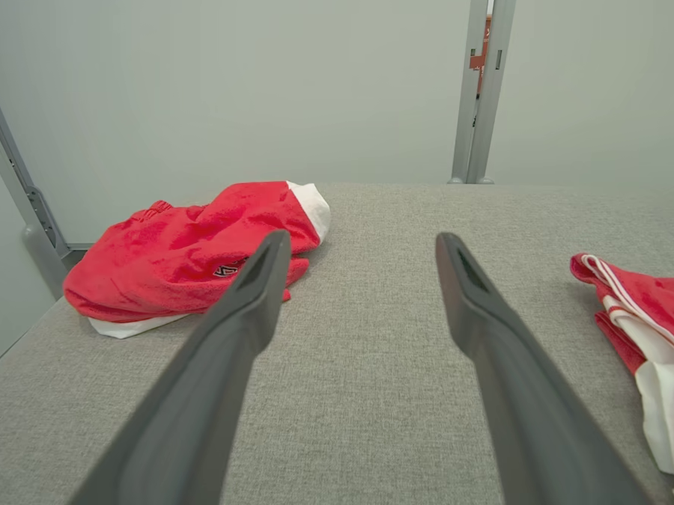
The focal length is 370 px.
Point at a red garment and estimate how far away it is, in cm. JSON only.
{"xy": [156, 270], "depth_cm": 25.5}
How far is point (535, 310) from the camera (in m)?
0.268
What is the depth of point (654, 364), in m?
0.192
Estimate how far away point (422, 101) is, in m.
0.732
